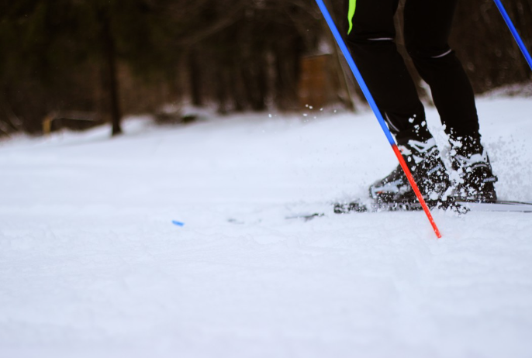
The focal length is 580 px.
> Let me know the depth of the black ski boot near (420, 173).
a. 948 centimeters
b. 210 centimeters
c. 574 centimeters
d. 347 centimeters
b. 210 centimeters
